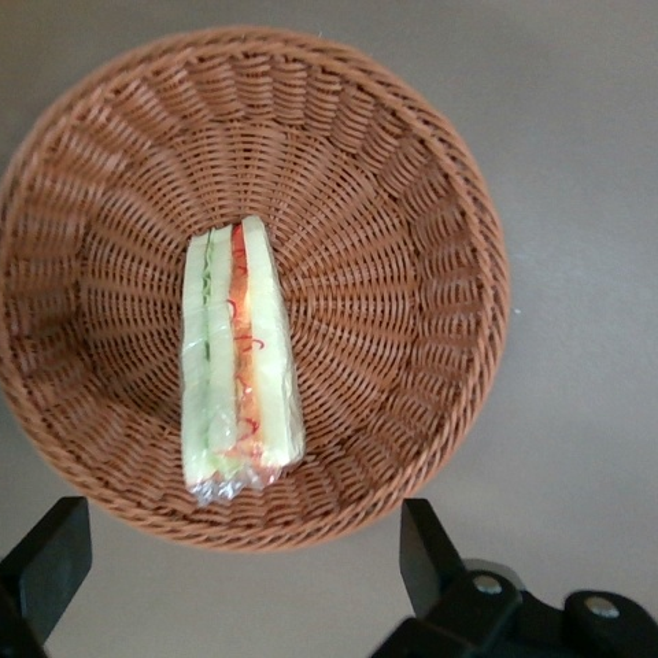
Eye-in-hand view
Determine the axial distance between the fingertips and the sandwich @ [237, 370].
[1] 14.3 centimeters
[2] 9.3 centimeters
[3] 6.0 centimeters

[2]

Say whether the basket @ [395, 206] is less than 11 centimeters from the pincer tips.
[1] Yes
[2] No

[2]

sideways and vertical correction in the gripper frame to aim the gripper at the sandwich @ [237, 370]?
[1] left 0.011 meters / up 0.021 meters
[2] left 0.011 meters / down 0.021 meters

[1]

